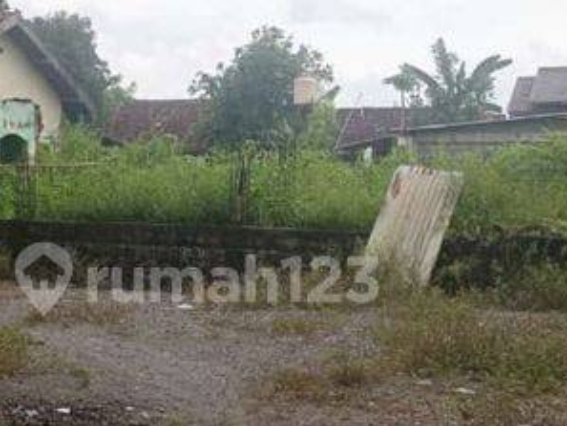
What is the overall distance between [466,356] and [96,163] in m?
6.69

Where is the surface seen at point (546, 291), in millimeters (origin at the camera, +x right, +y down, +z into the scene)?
(2196, 662, 9139)

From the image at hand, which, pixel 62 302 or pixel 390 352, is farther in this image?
pixel 62 302

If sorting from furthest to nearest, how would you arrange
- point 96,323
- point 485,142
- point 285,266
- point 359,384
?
1. point 485,142
2. point 285,266
3. point 96,323
4. point 359,384

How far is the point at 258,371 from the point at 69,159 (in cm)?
728

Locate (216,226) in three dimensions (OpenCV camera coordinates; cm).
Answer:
(-69, 14, 1096)

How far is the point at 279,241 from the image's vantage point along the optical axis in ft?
34.9

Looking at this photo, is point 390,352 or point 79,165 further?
point 79,165

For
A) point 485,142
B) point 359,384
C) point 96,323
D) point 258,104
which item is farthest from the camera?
point 258,104

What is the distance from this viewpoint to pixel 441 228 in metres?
10.00

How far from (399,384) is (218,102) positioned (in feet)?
58.0

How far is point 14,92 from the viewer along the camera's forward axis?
23691mm

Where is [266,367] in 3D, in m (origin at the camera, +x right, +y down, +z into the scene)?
(-0.11, 1.00, 6.87)

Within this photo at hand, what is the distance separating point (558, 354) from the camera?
6593 mm

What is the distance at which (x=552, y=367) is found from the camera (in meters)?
6.34

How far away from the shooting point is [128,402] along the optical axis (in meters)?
5.76

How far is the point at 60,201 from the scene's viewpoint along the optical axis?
1169 cm

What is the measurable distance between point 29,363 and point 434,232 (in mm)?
4740

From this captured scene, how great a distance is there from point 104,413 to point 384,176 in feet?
21.5

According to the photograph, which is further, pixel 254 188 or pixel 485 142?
pixel 485 142

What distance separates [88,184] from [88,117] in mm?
16070

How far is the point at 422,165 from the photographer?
1127 cm

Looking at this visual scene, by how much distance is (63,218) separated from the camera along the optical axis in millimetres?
11557
